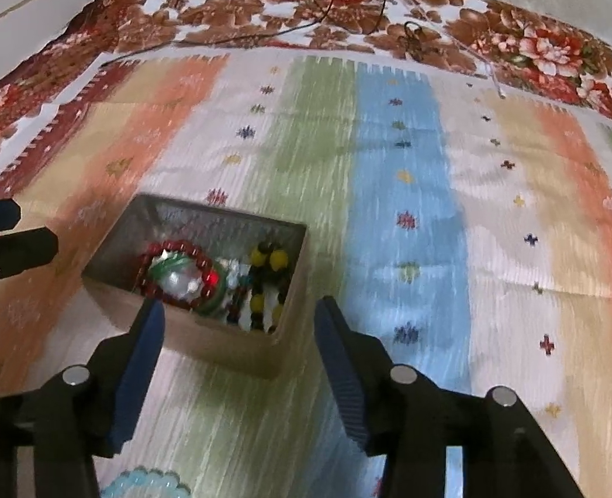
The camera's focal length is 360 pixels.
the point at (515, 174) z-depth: 38.5 cm
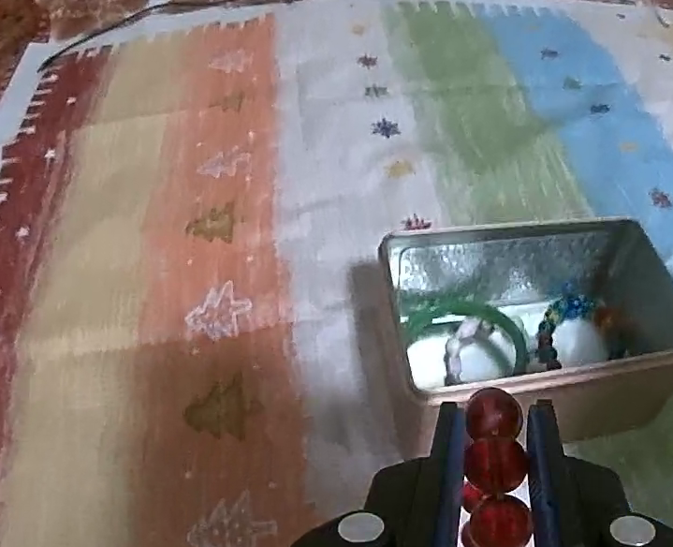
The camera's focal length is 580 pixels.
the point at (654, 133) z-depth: 43.3 cm
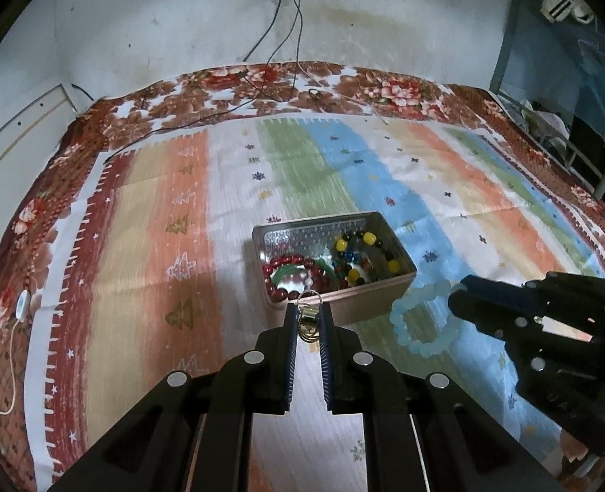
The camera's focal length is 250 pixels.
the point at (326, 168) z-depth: 43.1 cm
